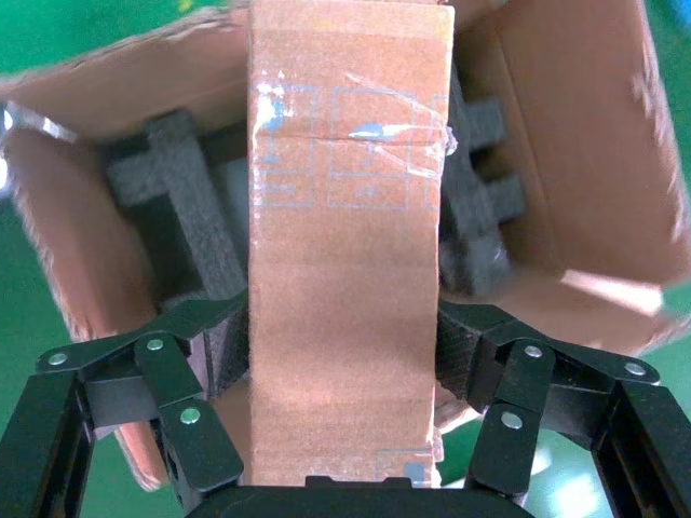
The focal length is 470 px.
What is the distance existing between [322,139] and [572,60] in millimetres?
345

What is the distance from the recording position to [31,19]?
43.1cm

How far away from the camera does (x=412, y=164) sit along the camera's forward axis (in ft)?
0.406

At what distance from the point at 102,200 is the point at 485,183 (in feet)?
1.192

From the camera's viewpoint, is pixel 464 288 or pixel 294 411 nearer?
pixel 294 411

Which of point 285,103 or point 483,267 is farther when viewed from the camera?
point 483,267

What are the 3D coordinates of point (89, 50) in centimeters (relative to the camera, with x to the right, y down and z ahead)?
(-25.3, -20.6, 44.4)

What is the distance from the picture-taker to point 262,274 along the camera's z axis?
12.2 centimetres

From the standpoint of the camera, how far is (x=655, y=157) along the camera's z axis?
1.173ft

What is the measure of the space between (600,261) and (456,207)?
135 millimetres

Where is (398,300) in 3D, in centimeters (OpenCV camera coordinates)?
(1.4, 1.1, 12.7)

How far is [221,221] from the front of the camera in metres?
0.431

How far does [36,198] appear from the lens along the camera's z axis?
0.268 meters

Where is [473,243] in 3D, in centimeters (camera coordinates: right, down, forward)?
(12.3, -1.5, 46.7)

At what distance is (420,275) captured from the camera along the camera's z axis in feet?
0.417

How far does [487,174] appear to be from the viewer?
20.16 inches

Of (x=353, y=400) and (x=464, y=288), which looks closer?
(x=353, y=400)

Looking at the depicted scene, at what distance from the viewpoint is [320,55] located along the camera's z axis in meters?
0.119

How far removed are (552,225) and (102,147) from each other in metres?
0.433

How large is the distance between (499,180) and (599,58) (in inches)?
5.69

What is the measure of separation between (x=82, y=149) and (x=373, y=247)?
37.0 cm
